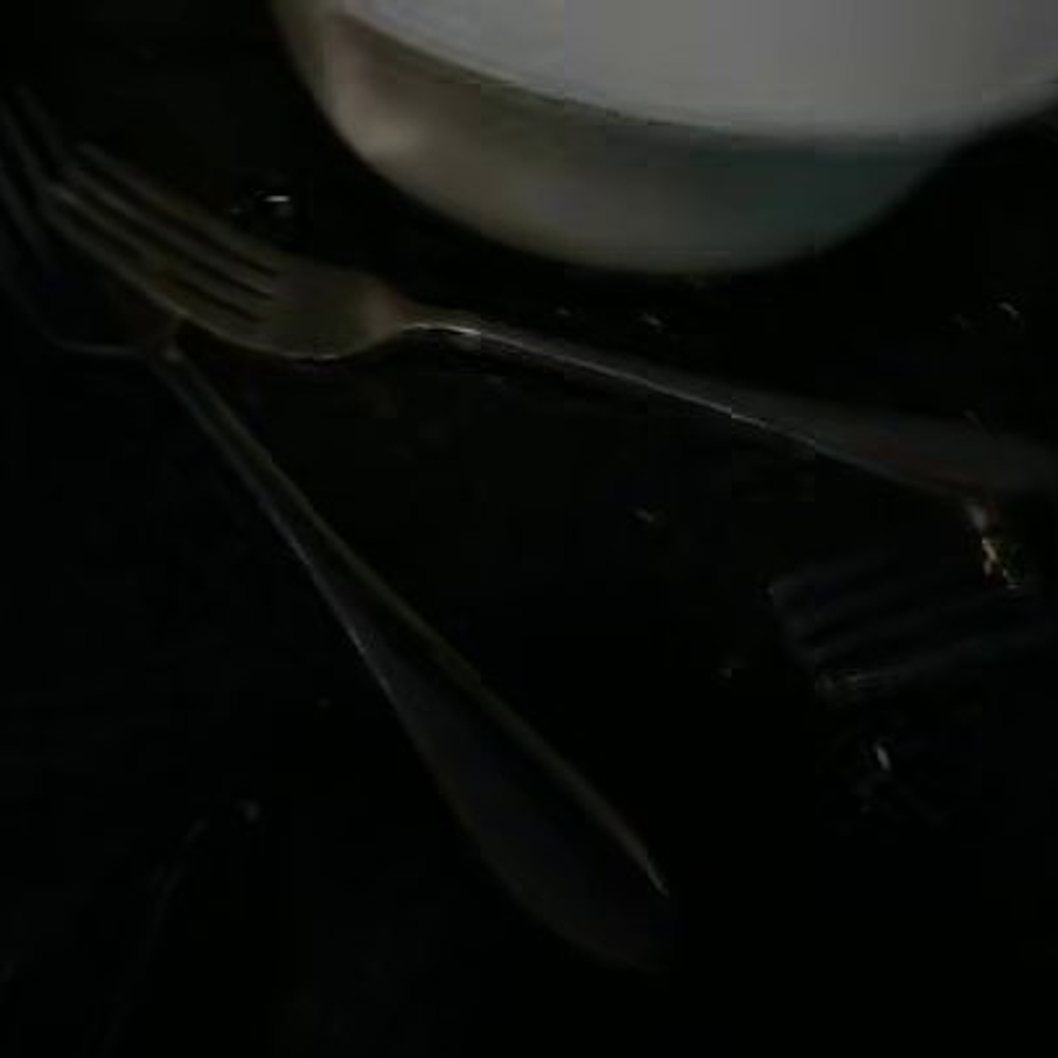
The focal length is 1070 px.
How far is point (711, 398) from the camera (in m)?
0.182
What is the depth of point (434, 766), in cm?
12.4
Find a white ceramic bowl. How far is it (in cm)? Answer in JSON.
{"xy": [599, 131], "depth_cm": 14.4}
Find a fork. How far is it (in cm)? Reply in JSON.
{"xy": [275, 301], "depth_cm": 17.8}
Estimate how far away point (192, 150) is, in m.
0.196
